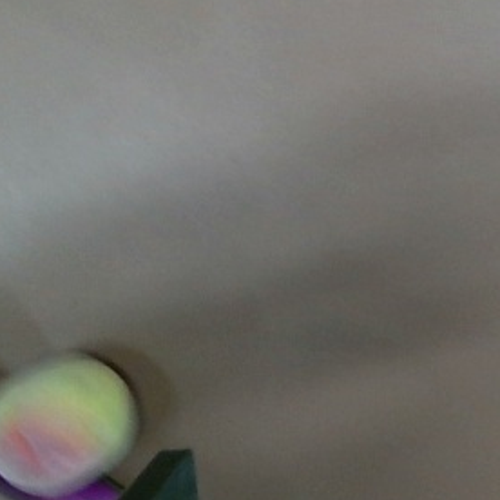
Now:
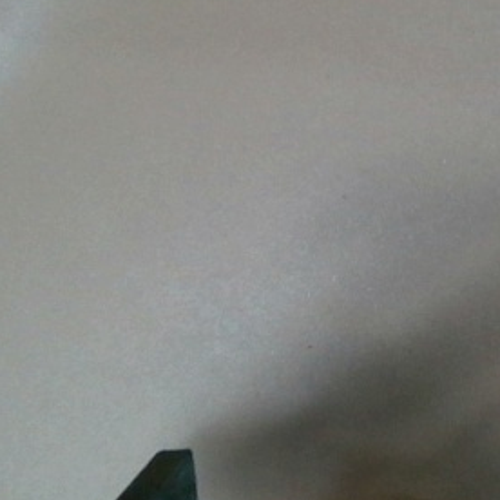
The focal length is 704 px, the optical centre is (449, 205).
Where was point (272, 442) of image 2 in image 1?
[36, 284]
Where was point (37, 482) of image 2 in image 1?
out of view
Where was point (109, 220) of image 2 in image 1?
out of view
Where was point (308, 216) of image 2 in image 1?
[95, 149]
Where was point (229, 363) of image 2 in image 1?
[19, 225]
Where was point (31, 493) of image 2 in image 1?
out of view
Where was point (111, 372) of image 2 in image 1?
out of view
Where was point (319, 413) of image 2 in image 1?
[72, 274]
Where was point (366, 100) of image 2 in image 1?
[150, 91]
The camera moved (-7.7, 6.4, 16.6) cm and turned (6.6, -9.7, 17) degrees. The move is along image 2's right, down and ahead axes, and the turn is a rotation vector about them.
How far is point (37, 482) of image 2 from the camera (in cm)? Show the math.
Match in image 1: out of view, so can't triangulate
Depth by eye: about 33.4 cm
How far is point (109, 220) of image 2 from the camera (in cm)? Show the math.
Match in image 1: out of view, so can't triangulate
Depth by eye: about 29.9 cm
